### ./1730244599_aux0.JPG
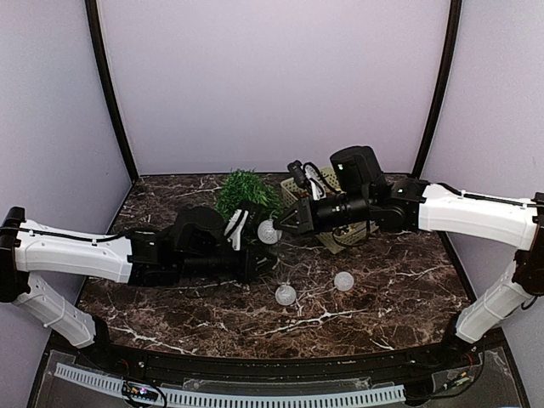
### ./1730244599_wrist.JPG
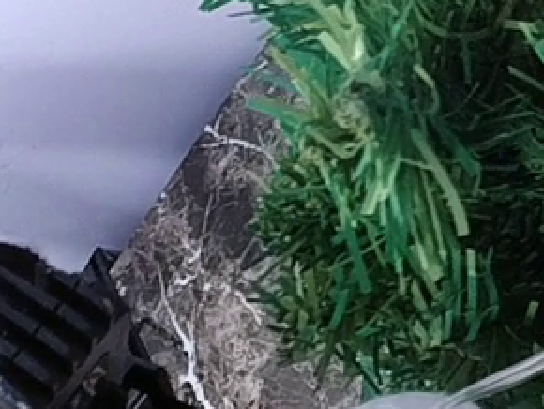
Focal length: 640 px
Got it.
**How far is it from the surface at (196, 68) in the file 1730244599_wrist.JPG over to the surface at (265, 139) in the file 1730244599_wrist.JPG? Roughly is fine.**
17 cm.

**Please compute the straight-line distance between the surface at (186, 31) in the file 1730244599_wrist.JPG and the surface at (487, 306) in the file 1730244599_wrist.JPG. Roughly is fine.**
60 cm.

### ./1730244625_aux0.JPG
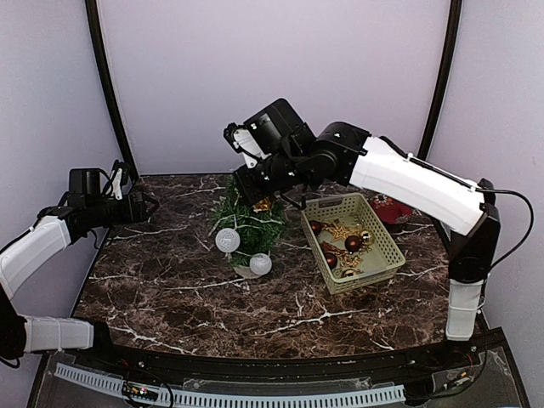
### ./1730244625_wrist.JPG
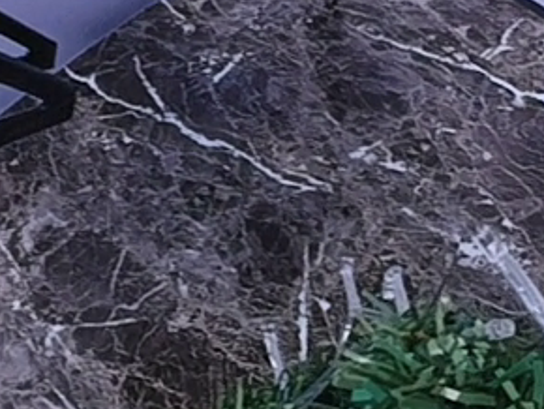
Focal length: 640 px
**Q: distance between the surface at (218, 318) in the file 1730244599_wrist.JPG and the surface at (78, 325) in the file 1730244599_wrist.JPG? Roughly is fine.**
43 cm.

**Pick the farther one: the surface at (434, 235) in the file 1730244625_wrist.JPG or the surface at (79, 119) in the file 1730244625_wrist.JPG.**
The surface at (79, 119) in the file 1730244625_wrist.JPG.

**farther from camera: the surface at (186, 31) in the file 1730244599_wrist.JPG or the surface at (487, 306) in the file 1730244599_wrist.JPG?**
The surface at (186, 31) in the file 1730244599_wrist.JPG.

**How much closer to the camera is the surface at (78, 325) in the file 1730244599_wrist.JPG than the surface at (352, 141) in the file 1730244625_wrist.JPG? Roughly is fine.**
40 cm.

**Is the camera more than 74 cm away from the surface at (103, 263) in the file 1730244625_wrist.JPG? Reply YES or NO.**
NO.

